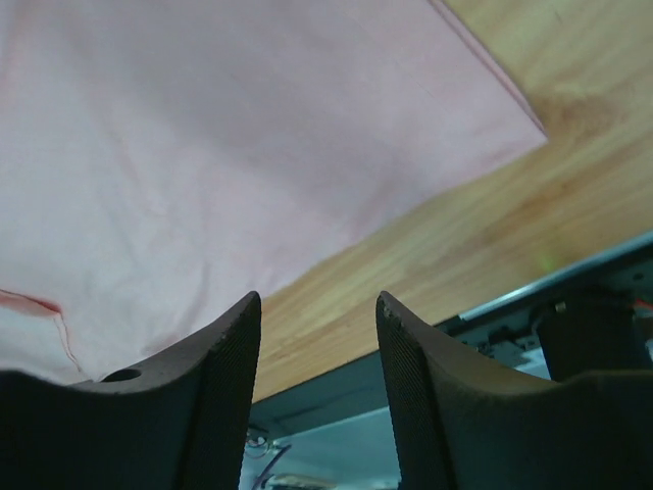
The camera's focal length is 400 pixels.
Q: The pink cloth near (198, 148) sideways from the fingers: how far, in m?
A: Something like 0.068 meters left.
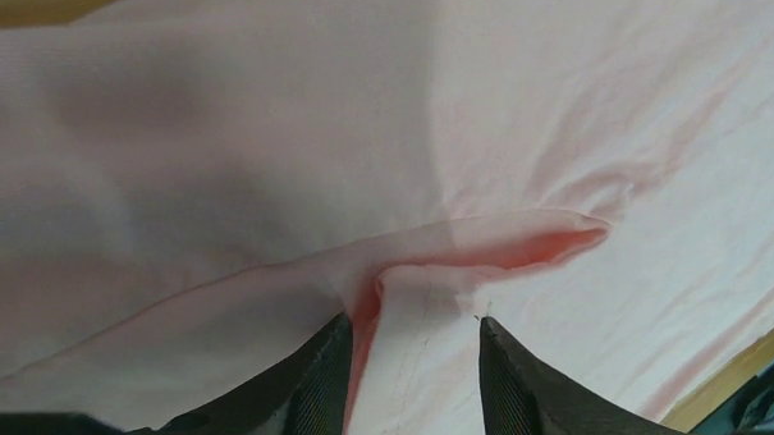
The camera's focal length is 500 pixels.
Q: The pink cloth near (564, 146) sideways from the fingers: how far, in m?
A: Something like 0.050 meters right.
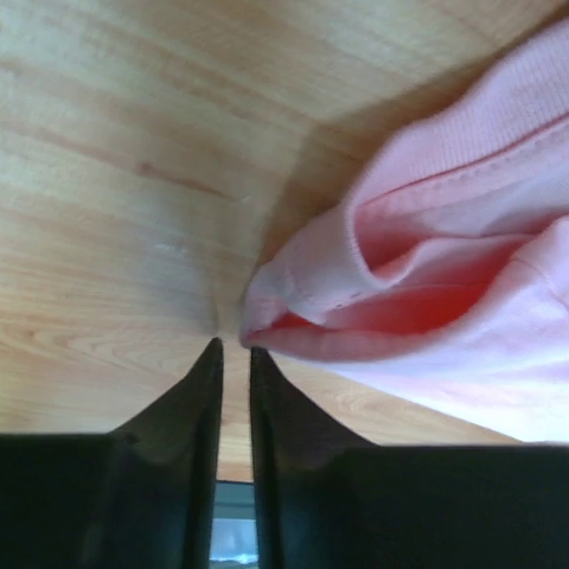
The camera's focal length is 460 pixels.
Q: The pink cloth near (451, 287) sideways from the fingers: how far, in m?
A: Something like 0.059 meters right.
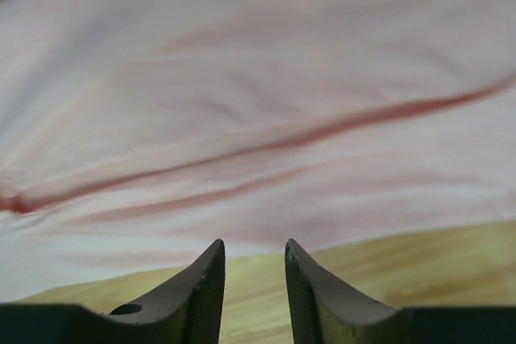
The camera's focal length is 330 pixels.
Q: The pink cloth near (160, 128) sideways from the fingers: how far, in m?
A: Something like 0.067 meters left.
